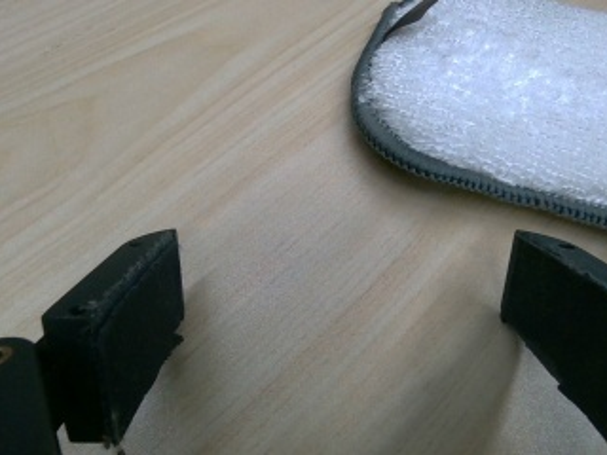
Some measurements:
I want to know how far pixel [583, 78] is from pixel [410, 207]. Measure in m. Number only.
0.08
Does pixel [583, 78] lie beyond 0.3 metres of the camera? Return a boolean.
False
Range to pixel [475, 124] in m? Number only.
0.13
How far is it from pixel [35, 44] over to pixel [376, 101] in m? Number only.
0.13
